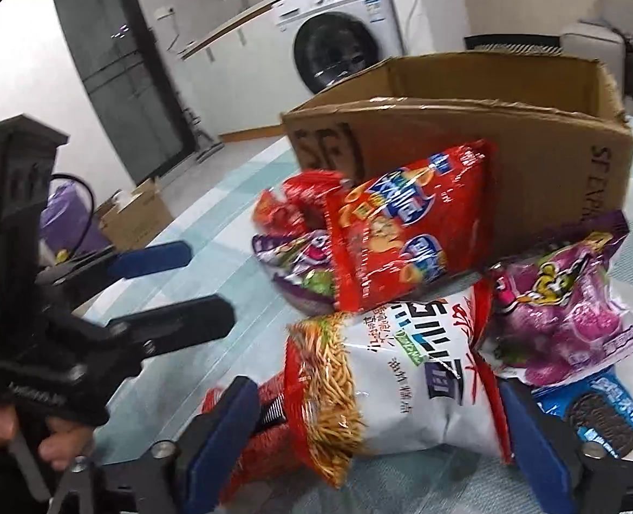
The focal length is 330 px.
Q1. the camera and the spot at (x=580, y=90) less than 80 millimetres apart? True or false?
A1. false

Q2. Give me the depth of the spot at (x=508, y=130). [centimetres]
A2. about 11.9 centimetres

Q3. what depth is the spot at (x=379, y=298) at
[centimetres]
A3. about 12.8 centimetres

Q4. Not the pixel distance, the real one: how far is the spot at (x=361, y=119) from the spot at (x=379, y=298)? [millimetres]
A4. about 103 millimetres

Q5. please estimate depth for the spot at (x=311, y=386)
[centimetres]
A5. about 11.2 centimetres

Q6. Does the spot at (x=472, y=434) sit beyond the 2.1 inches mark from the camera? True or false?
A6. true

